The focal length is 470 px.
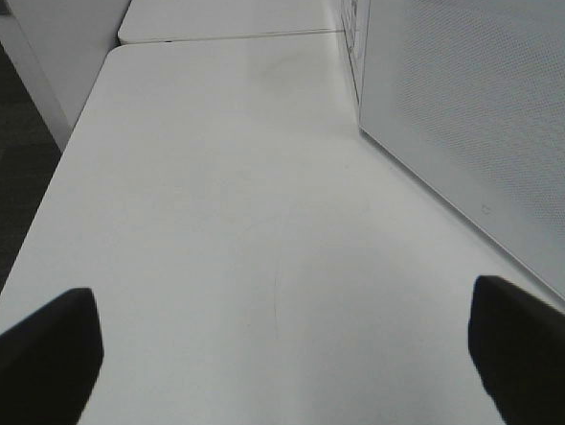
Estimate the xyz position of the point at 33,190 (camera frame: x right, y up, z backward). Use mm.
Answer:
(-842, 76, -1609)

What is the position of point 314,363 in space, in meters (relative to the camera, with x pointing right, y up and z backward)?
(0.025, -0.118, -0.381)

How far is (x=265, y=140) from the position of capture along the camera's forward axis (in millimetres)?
560

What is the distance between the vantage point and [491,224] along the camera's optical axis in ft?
1.429

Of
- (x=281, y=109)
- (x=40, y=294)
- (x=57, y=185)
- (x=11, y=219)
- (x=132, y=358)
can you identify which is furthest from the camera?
(x=11, y=219)

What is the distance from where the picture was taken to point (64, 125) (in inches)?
23.87

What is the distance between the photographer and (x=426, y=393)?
0.361 metres

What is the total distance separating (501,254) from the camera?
1.441ft

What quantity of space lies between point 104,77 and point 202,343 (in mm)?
448

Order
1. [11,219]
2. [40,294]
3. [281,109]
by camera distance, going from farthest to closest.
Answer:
[11,219] → [281,109] → [40,294]

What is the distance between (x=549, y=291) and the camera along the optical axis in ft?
1.354

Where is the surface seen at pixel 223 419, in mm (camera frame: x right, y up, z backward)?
(-43, -151, -357)

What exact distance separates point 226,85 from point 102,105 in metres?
0.166

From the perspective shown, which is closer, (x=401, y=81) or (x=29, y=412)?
(x=29, y=412)

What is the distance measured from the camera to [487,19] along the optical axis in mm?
332

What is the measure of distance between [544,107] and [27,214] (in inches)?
62.04

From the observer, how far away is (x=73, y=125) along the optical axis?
2.015 feet

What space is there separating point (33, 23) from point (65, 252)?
0.266 meters

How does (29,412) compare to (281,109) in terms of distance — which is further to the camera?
(281,109)

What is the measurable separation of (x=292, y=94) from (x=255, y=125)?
0.078 metres

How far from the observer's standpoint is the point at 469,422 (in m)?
0.347

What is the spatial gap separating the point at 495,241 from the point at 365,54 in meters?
0.223
